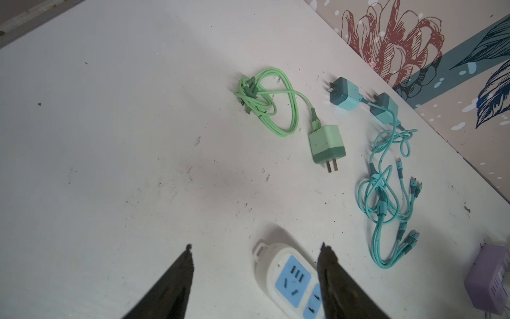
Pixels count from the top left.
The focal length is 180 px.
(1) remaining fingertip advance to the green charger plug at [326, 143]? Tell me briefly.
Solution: Close to 166 millimeters.
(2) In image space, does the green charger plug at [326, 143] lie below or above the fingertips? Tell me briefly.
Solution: The green charger plug at [326, 143] appears above the fingertips in the picture.
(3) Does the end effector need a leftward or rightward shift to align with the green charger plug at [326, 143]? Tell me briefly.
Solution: Right, as far as I can tell.
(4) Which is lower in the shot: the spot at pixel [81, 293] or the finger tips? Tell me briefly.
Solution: The spot at pixel [81, 293] is lower in the shot.
